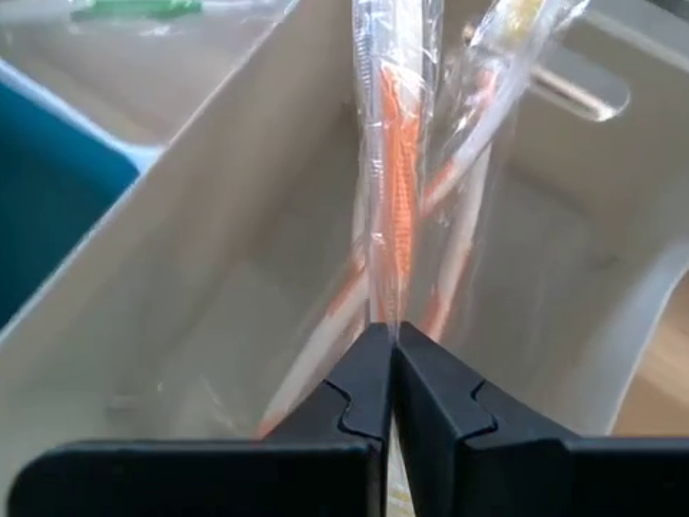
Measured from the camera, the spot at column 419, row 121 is 11.8 cm away.
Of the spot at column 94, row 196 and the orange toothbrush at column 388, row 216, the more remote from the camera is the spot at column 94, row 196.
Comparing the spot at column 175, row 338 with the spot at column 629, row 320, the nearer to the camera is the spot at column 629, row 320.
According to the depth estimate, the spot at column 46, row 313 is 10.7 cm from the camera.
